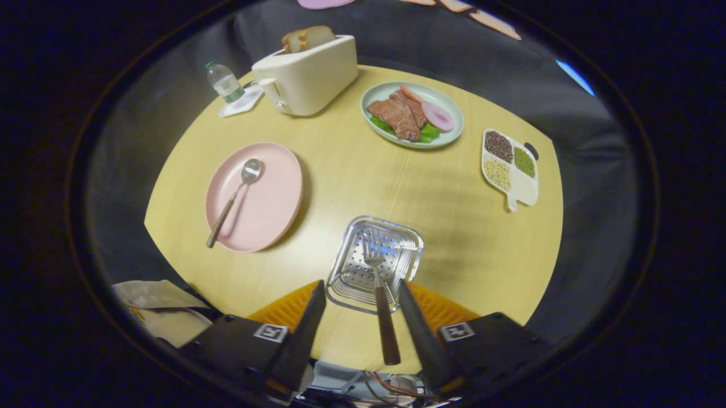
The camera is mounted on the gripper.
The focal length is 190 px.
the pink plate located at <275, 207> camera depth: 27.7 cm
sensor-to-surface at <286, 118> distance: 32.2 cm
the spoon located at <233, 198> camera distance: 25.6 cm
